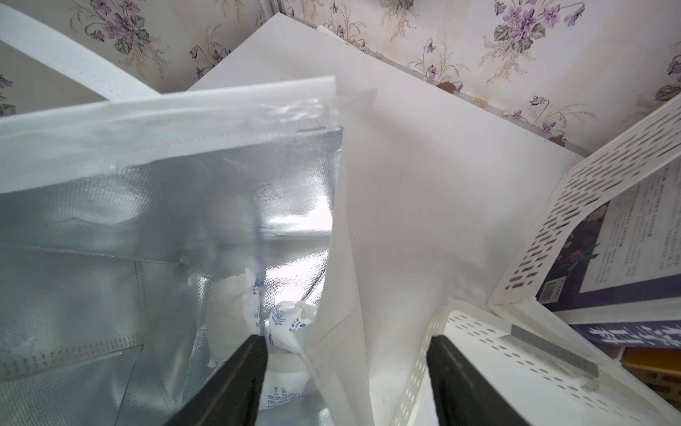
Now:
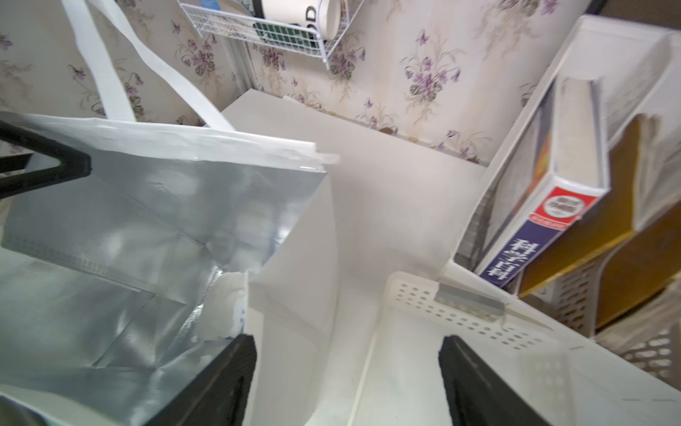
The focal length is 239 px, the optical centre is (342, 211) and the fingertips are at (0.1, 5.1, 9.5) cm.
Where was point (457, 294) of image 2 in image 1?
[536, 345]
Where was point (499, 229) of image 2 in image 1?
[630, 283]
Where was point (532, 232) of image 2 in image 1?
out of view
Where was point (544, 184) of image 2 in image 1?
out of view
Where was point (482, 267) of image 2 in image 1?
[581, 319]
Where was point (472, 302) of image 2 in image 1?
[556, 358]
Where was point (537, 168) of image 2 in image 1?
out of view
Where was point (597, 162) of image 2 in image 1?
out of view
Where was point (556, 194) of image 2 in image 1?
out of view
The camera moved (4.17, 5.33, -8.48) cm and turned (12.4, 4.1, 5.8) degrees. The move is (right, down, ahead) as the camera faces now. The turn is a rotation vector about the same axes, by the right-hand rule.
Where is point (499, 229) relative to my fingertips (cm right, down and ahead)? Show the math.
Match in image 1: (630, 283)
Lens distortion: small
With the camera's turn undone = (630, 283) rotated by (-12.4, -4.1, -5.8) degrees = (619, 306)
Parallax in x = 619 - 499 = 120 px
Pixels from centre = 619 - 342 = 277 px
Depth = (focal length * move right - pixels from centre * move ahead) / parallax = (239 * 4.17 - 277 * (-8.48)) / 120 = (996.63 - (-2348.96)) / 120 = 3345.59 / 120 = 27.9 cm
Right of the camera = (x - centre x) * depth / focal length = (499 - 342) * 27.9 / 239 = 18.3 cm
Down from the camera = (y - centre y) * depth / focal length = (229 - 211) * 27.9 / 239 = 2.1 cm
From the fingertips = (right, down, depth) - fingertips = (18.3, 2.1, 27.9) - (0.1, 5.1, 9.5) = (18.2, -3.0, 18.4) cm
Is that point where the fingertips would close? no
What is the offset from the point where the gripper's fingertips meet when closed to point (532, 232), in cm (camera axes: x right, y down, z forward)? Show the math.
Match in image 1: out of view, so can't triangulate
Depth by eye ~ 22.1 cm
Right of the camera = (x - centre x) * depth / focal length = (532 - 342) * 22.1 / 239 = 17.6 cm
Down from the camera = (y - centre y) * depth / focal length = (232 - 211) * 22.1 / 239 = 1.9 cm
From the fingertips = (right, down, depth) - fingertips = (17.6, 1.9, 22.1) - (0.1, 5.1, 9.5) = (17.5, -3.2, 12.6) cm
Is that point where the fingertips would close? no
